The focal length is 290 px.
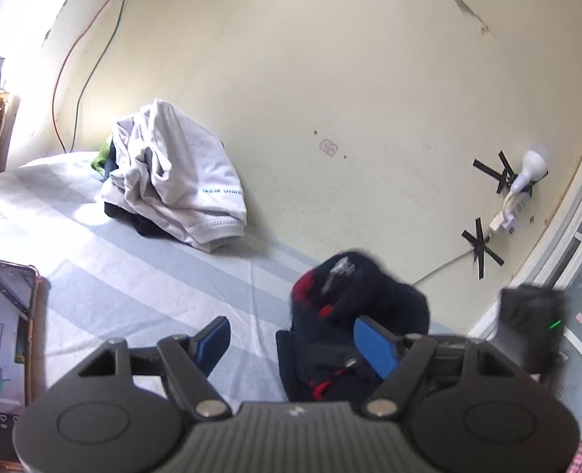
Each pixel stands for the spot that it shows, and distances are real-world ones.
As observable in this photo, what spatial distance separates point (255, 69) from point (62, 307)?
1.630 feet

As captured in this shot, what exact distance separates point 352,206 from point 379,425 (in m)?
0.573

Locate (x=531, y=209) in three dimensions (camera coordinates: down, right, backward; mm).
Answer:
(-96, 715, -638)

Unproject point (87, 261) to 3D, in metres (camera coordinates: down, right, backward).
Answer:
(0.021, -0.200, -0.231)

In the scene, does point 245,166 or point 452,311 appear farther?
point 452,311

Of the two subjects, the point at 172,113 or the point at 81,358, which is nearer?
the point at 81,358

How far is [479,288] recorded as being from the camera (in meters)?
0.725

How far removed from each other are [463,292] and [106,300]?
2.769 feet

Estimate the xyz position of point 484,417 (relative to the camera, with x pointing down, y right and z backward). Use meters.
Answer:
(0.040, 0.044, -0.044)

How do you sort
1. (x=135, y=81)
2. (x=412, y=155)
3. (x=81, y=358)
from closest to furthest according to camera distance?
(x=81, y=358)
(x=135, y=81)
(x=412, y=155)

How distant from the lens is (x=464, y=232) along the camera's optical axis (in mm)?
647

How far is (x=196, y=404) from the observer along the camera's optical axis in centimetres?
5.8

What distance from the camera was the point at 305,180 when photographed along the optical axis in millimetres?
572

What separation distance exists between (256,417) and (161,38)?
630 millimetres

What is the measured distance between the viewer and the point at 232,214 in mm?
400

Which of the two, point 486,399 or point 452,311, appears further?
point 452,311

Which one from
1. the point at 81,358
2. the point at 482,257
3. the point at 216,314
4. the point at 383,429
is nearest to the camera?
the point at 383,429

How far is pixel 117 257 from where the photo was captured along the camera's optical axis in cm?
26.3

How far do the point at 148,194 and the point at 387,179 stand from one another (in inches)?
18.42

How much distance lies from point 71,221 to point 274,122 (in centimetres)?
39.7

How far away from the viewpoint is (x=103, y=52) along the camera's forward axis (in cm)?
41.8

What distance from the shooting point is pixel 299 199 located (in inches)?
23.11

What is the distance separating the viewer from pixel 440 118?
21.14 inches
